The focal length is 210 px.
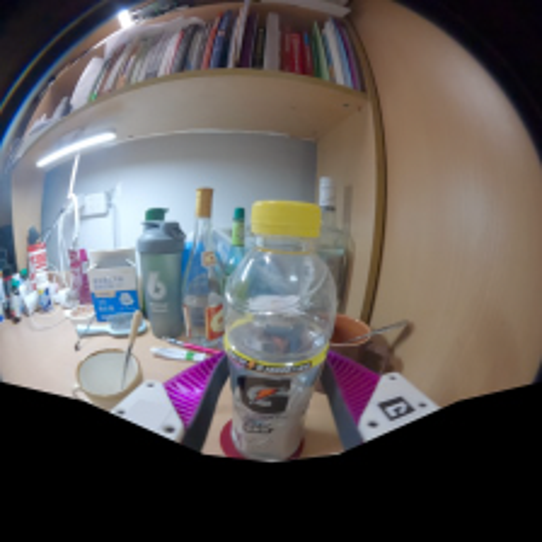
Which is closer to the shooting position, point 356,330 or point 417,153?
point 417,153

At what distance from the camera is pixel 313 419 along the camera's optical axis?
0.712ft

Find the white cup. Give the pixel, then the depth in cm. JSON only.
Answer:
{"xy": [107, 371], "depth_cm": 17.9}

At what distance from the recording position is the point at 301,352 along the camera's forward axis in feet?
0.31

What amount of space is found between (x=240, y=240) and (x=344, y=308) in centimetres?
23.7

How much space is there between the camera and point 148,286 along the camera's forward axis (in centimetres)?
33.6

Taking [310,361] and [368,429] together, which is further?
[310,361]

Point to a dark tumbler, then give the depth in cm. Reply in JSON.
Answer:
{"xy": [160, 272], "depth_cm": 33.4}

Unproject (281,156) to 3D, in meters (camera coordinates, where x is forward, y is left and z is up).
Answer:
(0.606, -0.031, 0.363)

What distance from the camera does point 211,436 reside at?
6.92 inches

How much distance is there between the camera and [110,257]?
370 millimetres

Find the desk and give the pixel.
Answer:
(44,359)

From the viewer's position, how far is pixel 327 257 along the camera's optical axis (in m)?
0.35

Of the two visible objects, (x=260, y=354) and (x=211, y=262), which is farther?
(x=211, y=262)

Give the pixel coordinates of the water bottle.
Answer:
[279, 339]

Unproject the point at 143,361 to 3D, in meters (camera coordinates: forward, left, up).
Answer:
(0.286, 0.219, -0.157)

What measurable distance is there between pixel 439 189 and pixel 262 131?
0.44m

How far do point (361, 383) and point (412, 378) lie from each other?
0.715ft

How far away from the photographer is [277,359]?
9.2 cm

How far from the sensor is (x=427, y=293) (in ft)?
0.71

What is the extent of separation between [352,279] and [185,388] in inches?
13.19
